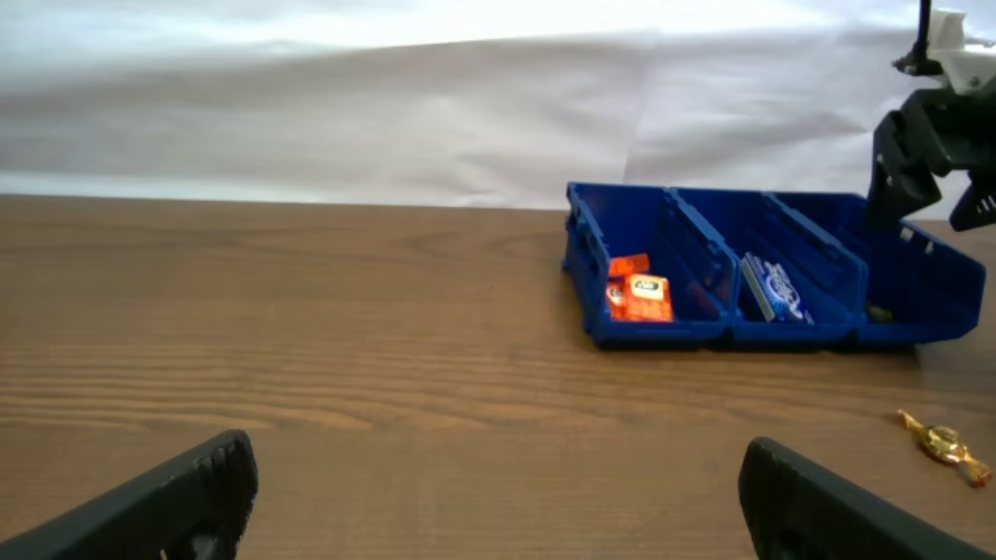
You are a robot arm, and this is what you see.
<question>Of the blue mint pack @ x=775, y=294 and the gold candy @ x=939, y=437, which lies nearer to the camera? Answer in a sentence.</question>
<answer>Pretty sure it's the gold candy.</answer>
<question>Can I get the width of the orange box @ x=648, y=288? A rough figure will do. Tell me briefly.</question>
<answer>roughly 4cm</answer>
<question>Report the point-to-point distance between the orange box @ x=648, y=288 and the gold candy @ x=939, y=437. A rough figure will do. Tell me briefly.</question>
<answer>About 21cm.</answer>
